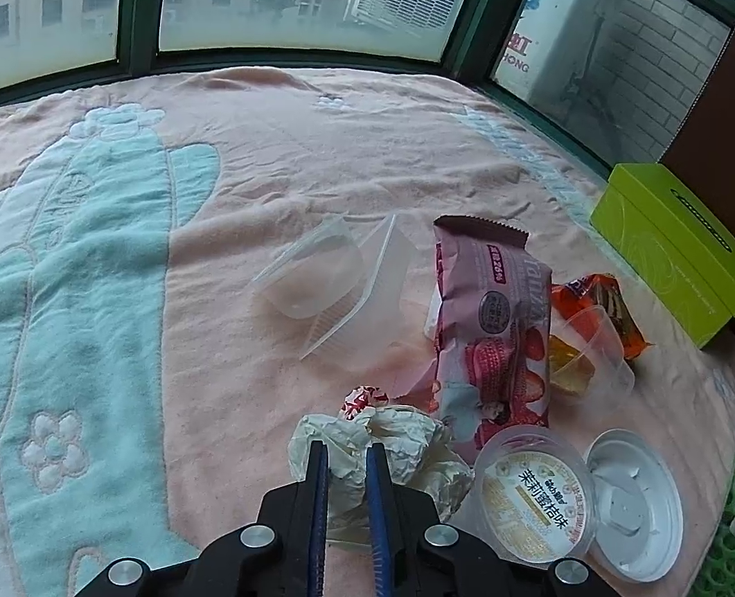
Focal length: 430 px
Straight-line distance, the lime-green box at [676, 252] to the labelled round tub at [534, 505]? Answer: About 14 inches.
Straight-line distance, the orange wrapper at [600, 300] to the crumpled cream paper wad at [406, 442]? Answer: About 9 inches.
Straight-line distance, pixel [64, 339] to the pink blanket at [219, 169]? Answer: About 8 inches.
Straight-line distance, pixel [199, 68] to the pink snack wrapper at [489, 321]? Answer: About 20 inches.
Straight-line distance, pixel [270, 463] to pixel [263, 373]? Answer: About 2 inches.
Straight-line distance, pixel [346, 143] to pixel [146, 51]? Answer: About 12 inches.
